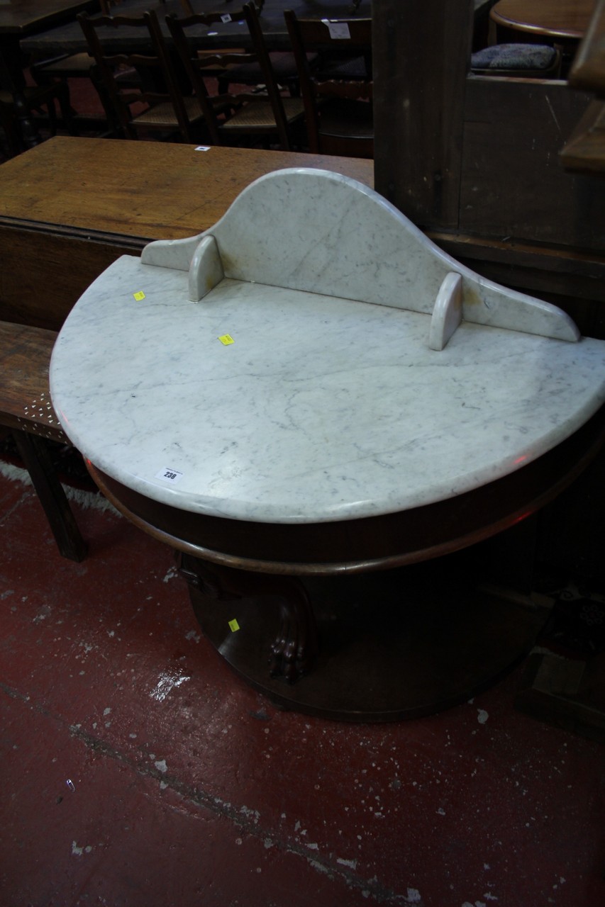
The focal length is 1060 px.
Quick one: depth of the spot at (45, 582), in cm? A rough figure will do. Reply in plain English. Along the camera's viewing axis, the spot at (45, 582) is 244 cm out.
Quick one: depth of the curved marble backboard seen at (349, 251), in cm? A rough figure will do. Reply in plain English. Along the camera's viewing axis, the curved marble backboard seen at (349, 251) is 181 cm out.
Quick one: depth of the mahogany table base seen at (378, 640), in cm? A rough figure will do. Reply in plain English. Along the camera's viewing axis, the mahogany table base seen at (378, 640) is 217 cm out.
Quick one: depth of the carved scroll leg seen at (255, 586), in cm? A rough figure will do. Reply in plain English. Along the camera's viewing axis, the carved scroll leg seen at (255, 586) is 191 cm out.
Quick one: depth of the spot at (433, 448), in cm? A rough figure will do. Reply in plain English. Along the camera's viewing axis, the spot at (433, 448) is 156 cm out.
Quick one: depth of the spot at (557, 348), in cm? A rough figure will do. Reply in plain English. Along the camera's viewing axis, the spot at (557, 348) is 168 cm out.
